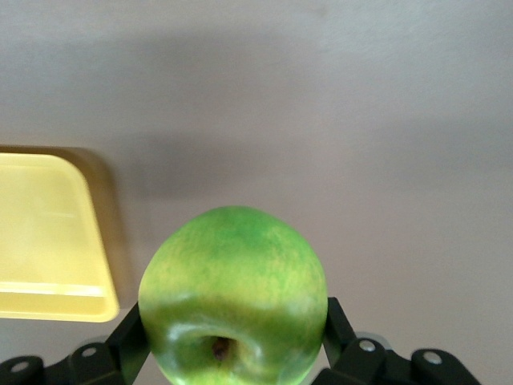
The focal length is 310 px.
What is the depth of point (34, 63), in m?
0.319
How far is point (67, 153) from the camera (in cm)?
36.4
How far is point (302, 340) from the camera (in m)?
0.116
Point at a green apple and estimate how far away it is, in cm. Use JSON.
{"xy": [234, 292], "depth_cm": 10.9}
